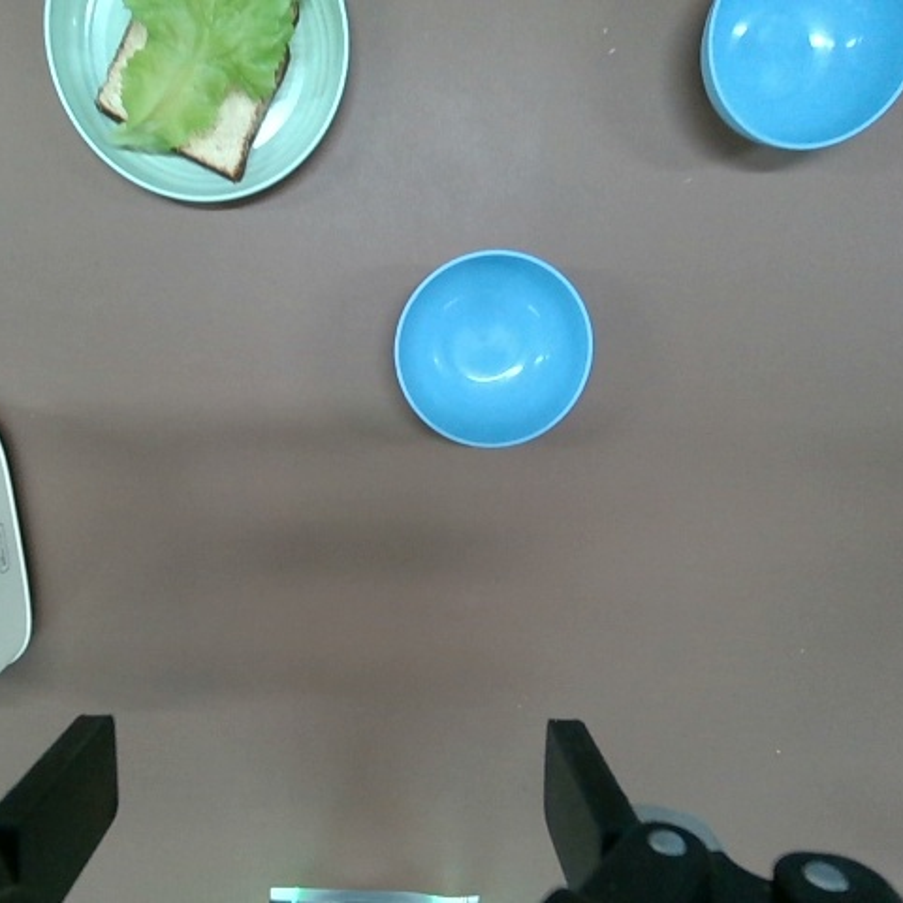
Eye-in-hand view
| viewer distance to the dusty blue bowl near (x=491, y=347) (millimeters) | 533 |
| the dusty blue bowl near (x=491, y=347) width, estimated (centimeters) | 13.5 |
